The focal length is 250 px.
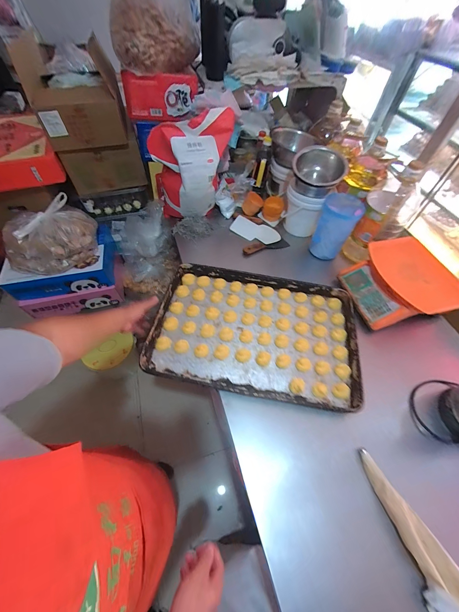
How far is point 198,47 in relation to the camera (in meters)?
0.876

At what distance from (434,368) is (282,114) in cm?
120.1

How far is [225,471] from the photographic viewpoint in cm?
123.7

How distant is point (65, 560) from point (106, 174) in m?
1.257

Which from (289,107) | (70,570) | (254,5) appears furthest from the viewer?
(289,107)

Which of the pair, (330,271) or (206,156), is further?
(330,271)

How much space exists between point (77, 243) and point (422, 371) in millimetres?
1252

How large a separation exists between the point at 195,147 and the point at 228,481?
4.682ft

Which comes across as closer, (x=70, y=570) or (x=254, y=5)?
(x=70, y=570)

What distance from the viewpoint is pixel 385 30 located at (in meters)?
1.403

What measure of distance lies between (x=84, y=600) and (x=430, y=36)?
7.919ft

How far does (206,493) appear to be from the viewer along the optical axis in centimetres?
120.2

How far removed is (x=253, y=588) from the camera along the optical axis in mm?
681

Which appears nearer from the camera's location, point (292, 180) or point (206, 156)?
point (206, 156)

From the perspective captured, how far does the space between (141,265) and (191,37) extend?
2.766 ft

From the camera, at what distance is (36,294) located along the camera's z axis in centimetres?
103.1

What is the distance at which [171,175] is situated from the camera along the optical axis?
89.3cm

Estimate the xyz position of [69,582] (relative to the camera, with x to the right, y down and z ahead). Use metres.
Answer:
(-0.130, 0.224, 0.201)

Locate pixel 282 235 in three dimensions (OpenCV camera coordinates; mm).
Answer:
(225, -296, 1047)

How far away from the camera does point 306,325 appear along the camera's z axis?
0.772m

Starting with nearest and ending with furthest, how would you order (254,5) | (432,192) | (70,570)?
(70,570) < (254,5) < (432,192)

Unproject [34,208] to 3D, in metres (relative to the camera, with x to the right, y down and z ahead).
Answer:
(-0.787, -0.393, 1.001)

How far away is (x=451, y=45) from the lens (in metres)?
1.356
